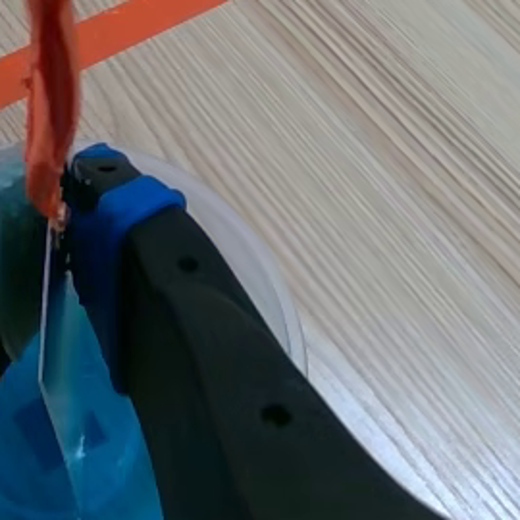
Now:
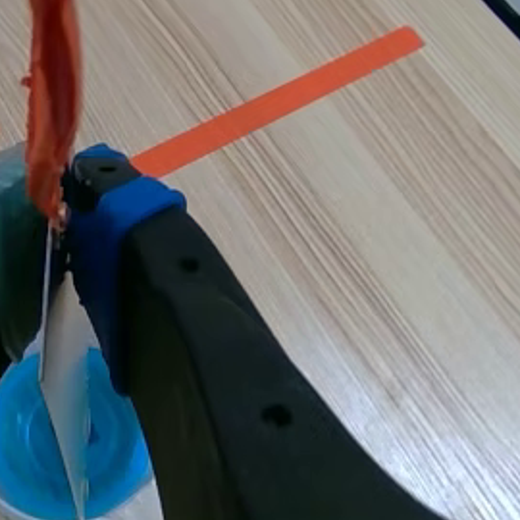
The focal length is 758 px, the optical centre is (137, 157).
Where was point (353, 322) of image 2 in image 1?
[481, 223]
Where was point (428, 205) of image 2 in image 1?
out of view
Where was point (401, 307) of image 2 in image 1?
out of view
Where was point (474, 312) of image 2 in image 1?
out of view
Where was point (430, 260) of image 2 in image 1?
out of view
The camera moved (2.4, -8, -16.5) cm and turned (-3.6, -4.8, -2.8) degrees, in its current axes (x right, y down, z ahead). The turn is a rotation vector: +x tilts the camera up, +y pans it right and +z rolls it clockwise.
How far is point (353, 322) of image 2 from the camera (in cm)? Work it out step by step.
Same point in image 1: (481, 223)
Lens distortion: small
With the camera's turn undone = (481, 223) rotated by (3.6, 4.8, 2.8) degrees = (556, 196)
Disparity in x = 556 - 353 = 203 px
Pixels from centre = 556 - 137 = 419 px
Depth = (focal length · move right - pixels from centre · move ahead) / disparity = (758 · 2.4 - 419 · (-16.5)) / 203 = (1819.2 - (-6913.5)) / 203 = 8732.7 / 203 = 43.0 cm
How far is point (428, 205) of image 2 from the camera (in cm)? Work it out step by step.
Same point in image 1: out of view, so can't triangulate
Depth by eye ≈ 46.1 cm
